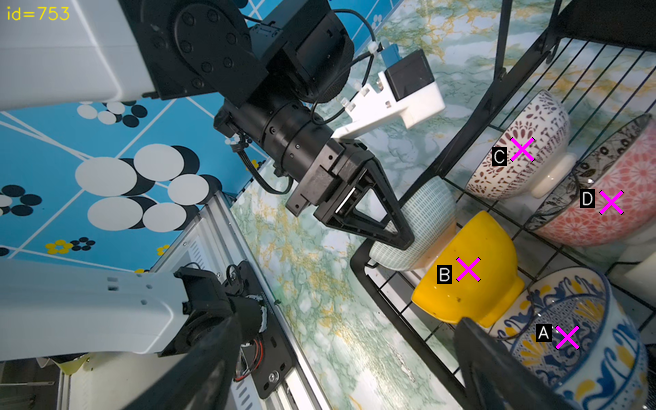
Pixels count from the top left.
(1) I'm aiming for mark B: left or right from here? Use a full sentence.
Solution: The lateral correction needed for mark B is to the right.
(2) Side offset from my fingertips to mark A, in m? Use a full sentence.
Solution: Compared with the fingertips, mark A sits off to the side by 0.193 m to the right.
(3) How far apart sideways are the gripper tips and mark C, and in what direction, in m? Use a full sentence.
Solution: Relative to the jaws, the side-to-side position of mark C is 0.156 m to the right.
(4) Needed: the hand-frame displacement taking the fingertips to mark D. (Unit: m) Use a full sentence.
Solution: Measured from the fingertips in the gripper frame, mark D lies 0.193 m to the right, 0.013 m up and 0.085 m forward.
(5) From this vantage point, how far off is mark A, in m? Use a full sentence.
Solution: The camera sees mark A at a depth of 0.196 m.
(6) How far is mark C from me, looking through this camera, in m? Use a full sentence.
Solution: The photo places mark C at a depth of 0.200 m.
